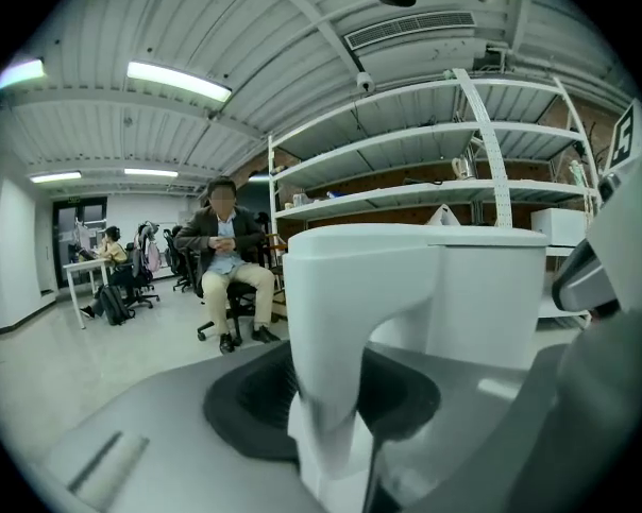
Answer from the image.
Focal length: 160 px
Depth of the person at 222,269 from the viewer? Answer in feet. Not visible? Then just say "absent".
3.3 feet

